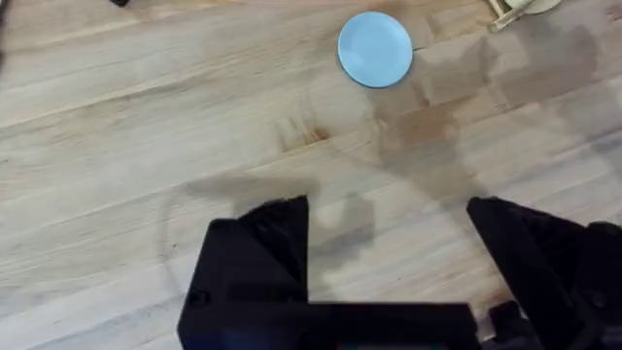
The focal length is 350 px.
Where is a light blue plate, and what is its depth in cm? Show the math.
Location: (374, 47)
Opposite edges: (338, 49), (412, 49)
Size in the image = 412 − 338 = 74 px
True size ≈ 11.4 cm
Depth = focal length × true size ÷ size in the image = 350 × 11.4 ÷ 74 = 53.9 cm
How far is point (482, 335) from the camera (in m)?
0.530
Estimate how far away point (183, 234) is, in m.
0.474
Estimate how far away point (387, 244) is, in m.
0.516
